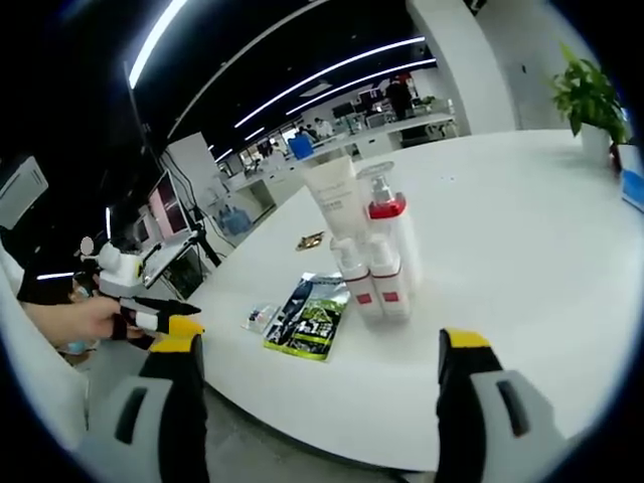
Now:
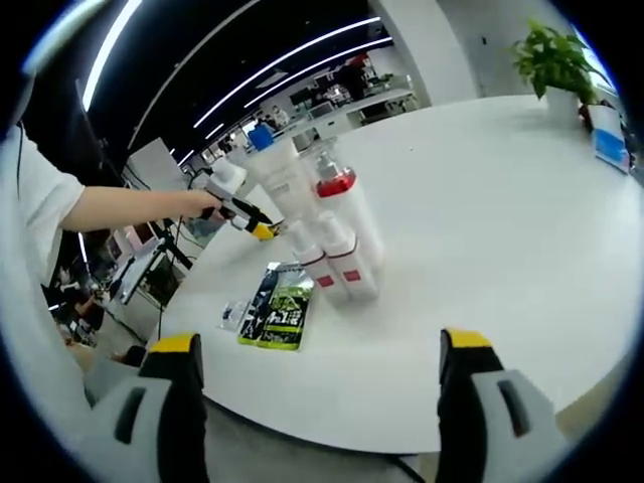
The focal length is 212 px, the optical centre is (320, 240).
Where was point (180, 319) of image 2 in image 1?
[201, 314]
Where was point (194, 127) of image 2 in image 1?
[235, 127]
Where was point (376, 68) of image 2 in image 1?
[419, 90]
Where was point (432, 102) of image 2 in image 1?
[471, 129]
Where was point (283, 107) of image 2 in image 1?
[325, 118]
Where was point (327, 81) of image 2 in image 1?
[370, 97]
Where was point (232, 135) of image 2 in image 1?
[272, 140]
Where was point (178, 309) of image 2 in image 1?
[200, 304]
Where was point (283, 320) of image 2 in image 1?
[312, 330]
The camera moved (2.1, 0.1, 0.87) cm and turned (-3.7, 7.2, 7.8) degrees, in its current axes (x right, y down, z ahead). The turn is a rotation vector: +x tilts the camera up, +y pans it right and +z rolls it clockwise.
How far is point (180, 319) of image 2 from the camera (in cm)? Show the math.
Match in image 1: (201, 314)
Lens distortion: too large to triangulate
Depth by eye ≈ 39.9 cm
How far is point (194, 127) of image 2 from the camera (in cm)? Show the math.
Match in image 1: (235, 127)
Lens distortion: too large to triangulate
Depth by eye ≈ 392.9 cm
